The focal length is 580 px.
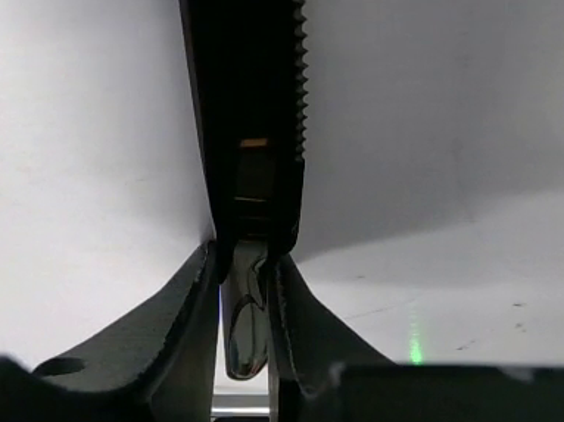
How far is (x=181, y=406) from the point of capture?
81 mm

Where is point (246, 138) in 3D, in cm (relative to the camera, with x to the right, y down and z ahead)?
(-0.6, -1.3, 10.4)

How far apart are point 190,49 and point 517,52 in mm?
51

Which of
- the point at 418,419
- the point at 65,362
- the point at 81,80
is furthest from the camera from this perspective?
the point at 81,80

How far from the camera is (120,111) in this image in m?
0.105

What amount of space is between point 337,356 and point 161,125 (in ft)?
0.179

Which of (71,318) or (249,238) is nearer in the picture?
(249,238)

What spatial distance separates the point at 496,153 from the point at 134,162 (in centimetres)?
7.1

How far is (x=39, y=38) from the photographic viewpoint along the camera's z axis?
0.091 m

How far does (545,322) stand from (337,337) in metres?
0.112

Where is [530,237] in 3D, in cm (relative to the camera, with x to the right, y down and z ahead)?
(5.7, 0.6, 13.4)

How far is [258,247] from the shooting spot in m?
0.136

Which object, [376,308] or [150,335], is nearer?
[150,335]

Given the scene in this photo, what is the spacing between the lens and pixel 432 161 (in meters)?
0.112

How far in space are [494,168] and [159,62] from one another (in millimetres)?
66

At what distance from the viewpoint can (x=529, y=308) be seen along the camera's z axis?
0.166 m

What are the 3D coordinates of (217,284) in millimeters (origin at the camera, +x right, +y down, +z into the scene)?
(-14, 16, 124)

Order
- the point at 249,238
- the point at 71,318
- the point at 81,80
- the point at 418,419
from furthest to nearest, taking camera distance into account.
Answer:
the point at 71,318 → the point at 249,238 → the point at 81,80 → the point at 418,419

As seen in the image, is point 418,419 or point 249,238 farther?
point 249,238

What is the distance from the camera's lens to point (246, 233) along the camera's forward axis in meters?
0.131

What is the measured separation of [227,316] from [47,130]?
0.203 ft

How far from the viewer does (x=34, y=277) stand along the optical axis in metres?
0.168

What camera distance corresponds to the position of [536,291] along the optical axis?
0.157m
